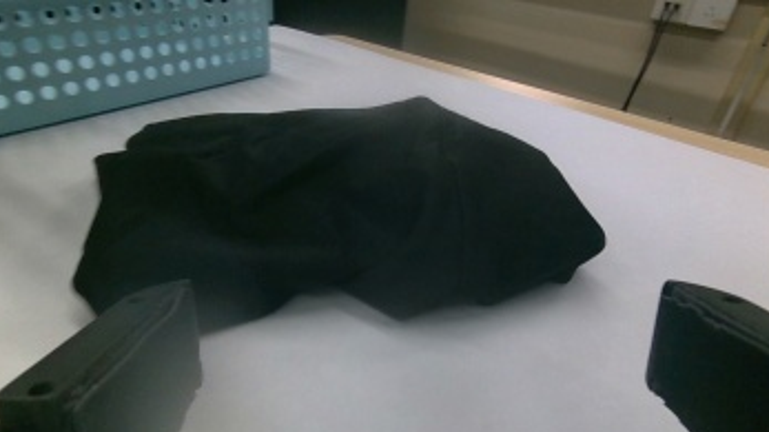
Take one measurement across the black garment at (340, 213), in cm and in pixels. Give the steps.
True size: about 21.7 cm
Endpoints: (89, 234), (573, 194)
Apparent size = sqrt((573 - 89)^2 + (234 - 194)^2) = 486 px
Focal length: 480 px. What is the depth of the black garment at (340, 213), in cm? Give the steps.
Distance from the camera = focal length * true size / apparent size = 480 * 21.7 / 486 = 21.4 cm
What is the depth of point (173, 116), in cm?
37.2
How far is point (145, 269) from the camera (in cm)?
19.9
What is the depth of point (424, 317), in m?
0.207
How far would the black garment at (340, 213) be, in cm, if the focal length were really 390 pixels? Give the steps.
Distance from the camera = focal length * true size / apparent size = 390 * 21.7 / 486 = 17.4 cm
